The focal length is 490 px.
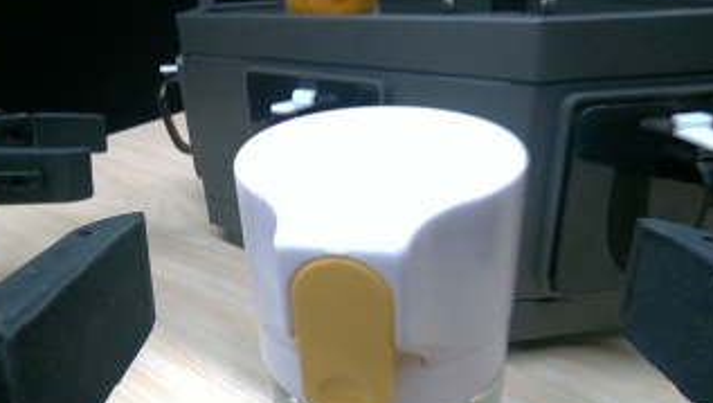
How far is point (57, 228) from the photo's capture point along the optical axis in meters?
0.361

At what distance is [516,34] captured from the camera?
0.545 ft

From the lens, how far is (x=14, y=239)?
0.344 m

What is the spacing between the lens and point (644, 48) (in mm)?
171

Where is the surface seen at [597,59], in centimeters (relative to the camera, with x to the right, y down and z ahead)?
(8.2, -4.8, 16.9)

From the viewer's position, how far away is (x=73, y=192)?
0.226 m

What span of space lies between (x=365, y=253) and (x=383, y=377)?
0.89 inches

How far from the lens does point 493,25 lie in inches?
6.70

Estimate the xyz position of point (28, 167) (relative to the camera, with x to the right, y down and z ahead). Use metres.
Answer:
(-0.150, -0.015, 0.217)

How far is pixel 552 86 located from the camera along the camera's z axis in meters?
0.169

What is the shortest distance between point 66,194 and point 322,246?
201 millimetres

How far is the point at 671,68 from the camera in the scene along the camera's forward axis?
0.578ft

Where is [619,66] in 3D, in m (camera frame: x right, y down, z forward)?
(0.091, -0.047, 0.172)

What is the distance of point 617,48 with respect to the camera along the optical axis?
6.65 inches
